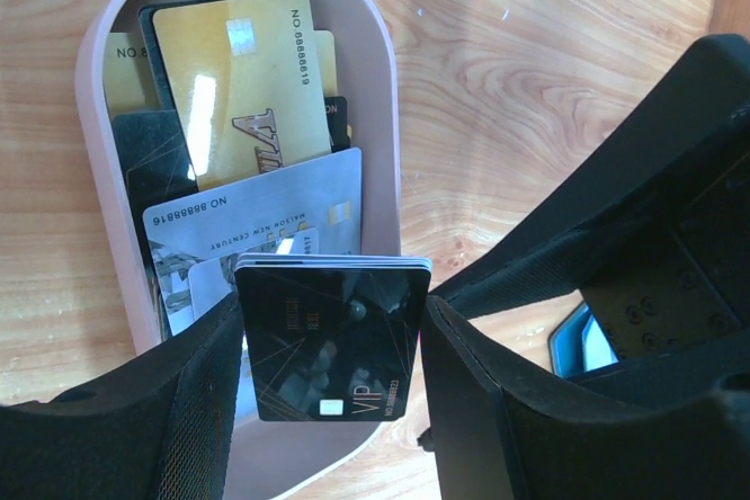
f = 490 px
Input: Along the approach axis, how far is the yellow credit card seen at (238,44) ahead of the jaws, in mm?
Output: 64 millimeters
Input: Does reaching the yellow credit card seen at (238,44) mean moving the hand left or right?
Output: left
